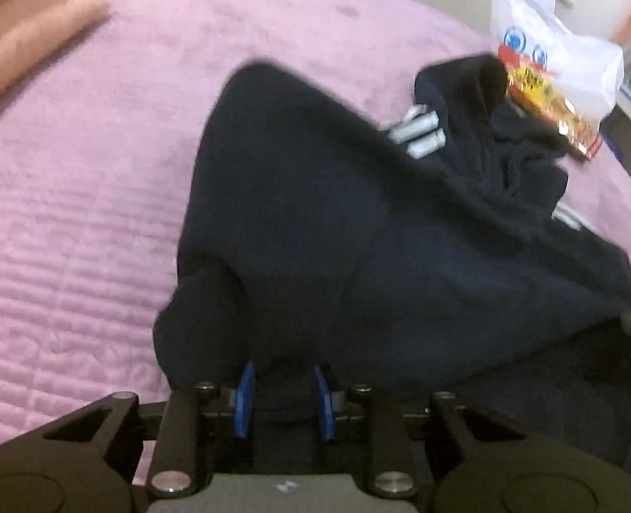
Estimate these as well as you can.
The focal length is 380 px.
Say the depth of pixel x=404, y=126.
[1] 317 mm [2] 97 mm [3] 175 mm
[1]
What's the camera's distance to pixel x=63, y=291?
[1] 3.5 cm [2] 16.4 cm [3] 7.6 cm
[2]
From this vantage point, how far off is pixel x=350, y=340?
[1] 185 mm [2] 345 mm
[1]
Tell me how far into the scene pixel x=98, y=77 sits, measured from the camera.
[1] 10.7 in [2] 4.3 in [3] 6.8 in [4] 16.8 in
[1]
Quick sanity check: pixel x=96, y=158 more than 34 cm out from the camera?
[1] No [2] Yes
[1]
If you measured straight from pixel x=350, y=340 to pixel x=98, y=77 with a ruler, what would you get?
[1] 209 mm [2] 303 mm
[2]
